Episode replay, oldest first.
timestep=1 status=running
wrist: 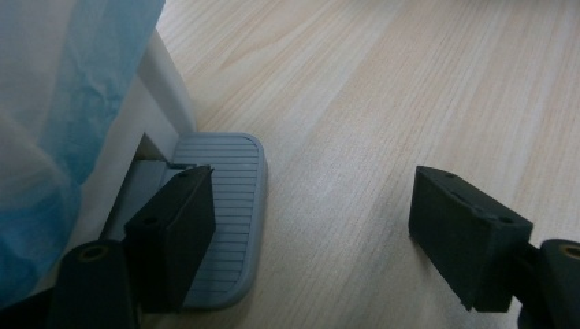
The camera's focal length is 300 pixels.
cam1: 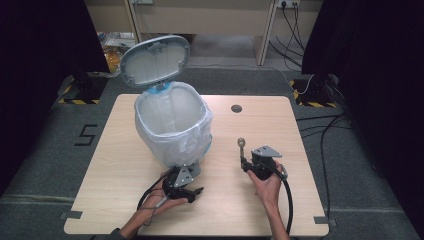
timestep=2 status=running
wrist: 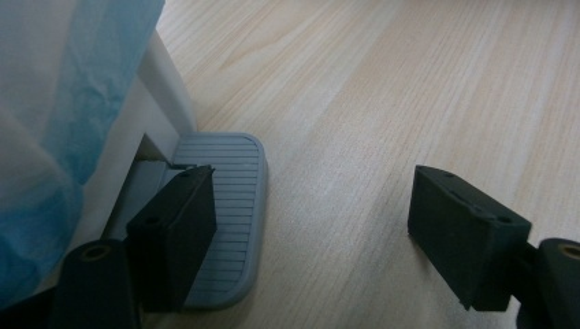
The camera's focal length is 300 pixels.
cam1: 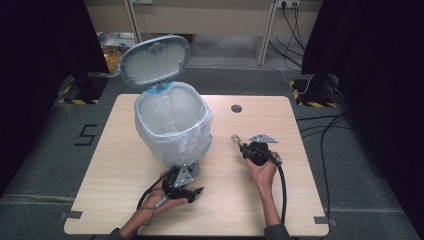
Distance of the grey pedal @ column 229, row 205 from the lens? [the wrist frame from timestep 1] about 0.114 m
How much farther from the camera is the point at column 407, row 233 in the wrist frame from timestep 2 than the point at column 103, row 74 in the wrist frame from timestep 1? 0.044 m
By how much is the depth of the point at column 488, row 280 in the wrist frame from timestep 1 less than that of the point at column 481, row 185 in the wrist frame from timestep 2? 0.049 m
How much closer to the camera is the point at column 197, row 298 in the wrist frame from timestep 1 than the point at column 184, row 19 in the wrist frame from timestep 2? 0.107 m
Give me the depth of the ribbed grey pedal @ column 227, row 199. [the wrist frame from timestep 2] about 0.115 m
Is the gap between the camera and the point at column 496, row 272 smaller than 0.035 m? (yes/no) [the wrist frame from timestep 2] no
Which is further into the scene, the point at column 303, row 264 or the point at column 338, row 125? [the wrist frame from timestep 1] the point at column 338, row 125
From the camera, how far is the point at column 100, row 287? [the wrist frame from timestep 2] about 0.050 m
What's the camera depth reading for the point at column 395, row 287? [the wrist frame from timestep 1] about 0.100 m
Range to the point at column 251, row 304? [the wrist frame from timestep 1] about 0.102 m
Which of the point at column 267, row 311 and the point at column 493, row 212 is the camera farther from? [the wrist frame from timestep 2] the point at column 267, row 311
